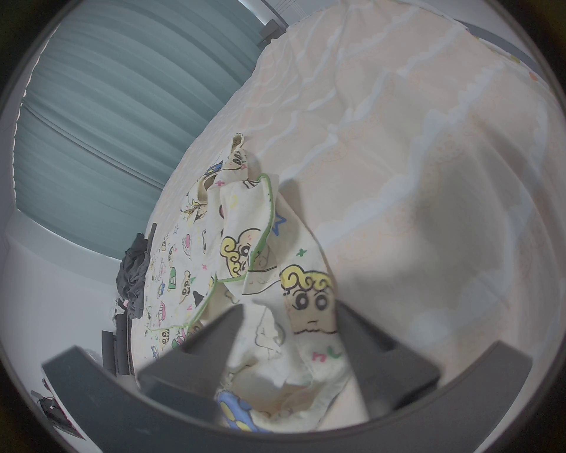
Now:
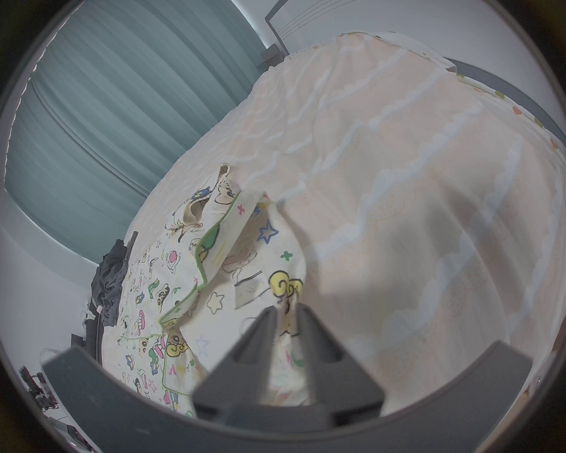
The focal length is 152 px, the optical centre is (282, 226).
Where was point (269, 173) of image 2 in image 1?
[290, 134]
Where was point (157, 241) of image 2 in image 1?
[175, 227]
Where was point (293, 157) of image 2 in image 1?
[316, 114]
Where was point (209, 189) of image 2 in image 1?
[222, 163]
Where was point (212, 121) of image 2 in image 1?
[218, 105]
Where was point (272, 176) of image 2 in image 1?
[293, 137]
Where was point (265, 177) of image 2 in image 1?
[285, 140]
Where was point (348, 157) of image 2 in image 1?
[384, 103]
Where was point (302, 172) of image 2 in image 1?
[330, 127]
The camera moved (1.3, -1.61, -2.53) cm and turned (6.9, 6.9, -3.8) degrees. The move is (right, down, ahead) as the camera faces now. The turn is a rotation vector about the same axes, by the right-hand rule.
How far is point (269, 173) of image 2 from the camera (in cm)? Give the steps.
Match in image 1: (290, 134)
Lens distortion: too large to triangulate
Depth by eye ~ 20.7 cm
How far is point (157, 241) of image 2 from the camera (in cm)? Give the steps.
Match in image 1: (175, 227)
Lens distortion: too large to triangulate
Depth by eye ~ 30.6 cm
